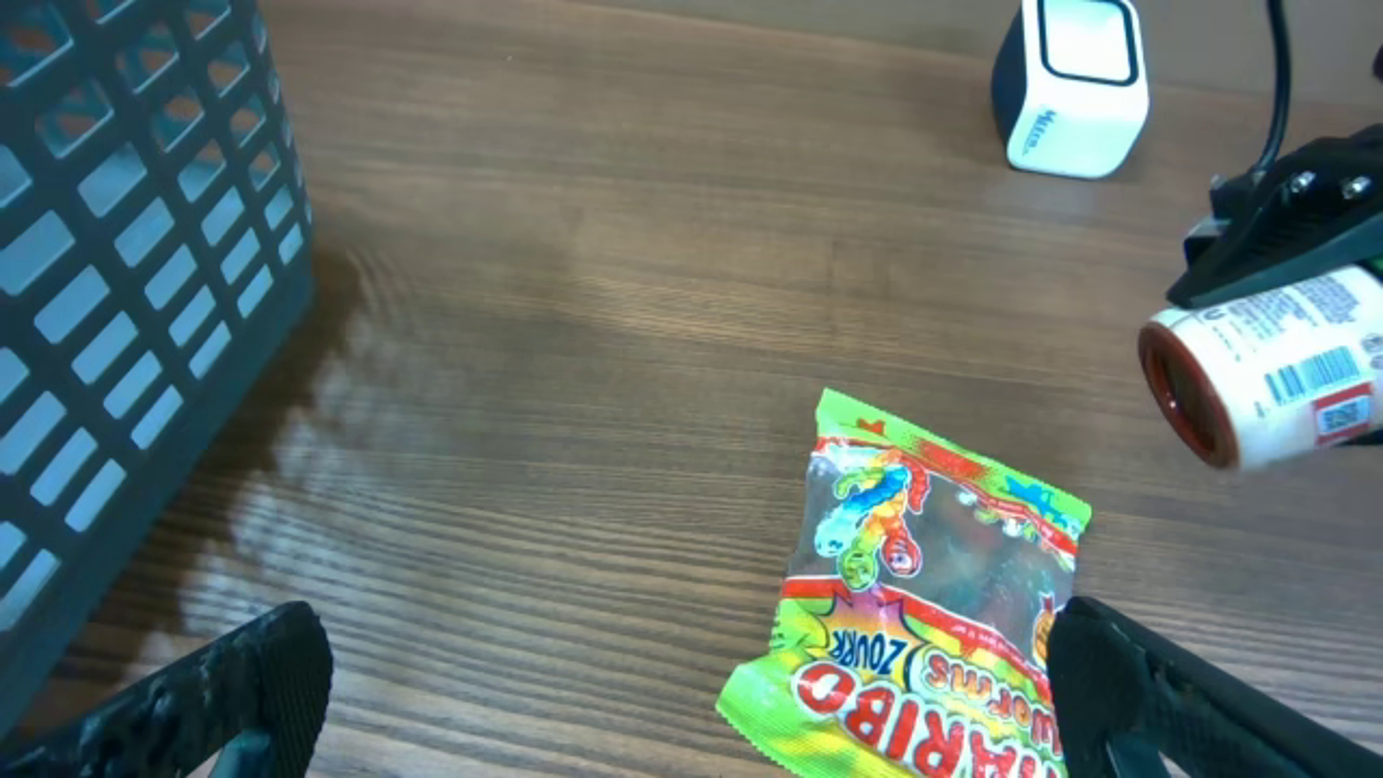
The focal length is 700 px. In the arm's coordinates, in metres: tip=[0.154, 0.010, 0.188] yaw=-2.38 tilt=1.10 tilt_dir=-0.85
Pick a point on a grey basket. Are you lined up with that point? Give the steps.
Grey basket: pixel (156, 215)
Going straight down, the gripper lands: below the picture
Offset right in the picture ≈ -0.186 m
Offset up in the picture ≈ 0.166 m
Picture right, in the arm's axes = (cos(yaw), sin(yaw)) = (cos(-2.38), sin(-2.38)) = (-0.724, -0.690)
Picture up, in the arm's axes = (-sin(yaw), cos(yaw)) = (0.690, -0.724)
Move = offset right × picture right + offset up × picture up = -0.186 × (-0.724, -0.690) + 0.166 × (0.690, -0.724) = (0.249, 0.008) m
New position = tip + move = (0.154, 0.010) + (0.249, 0.008) = (0.403, 0.018) m
Distance to move = √(0.249² + 0.008²) = 0.249 m
Lined up (within 0.02 m)? 0.249 ≥ 0.02, so no
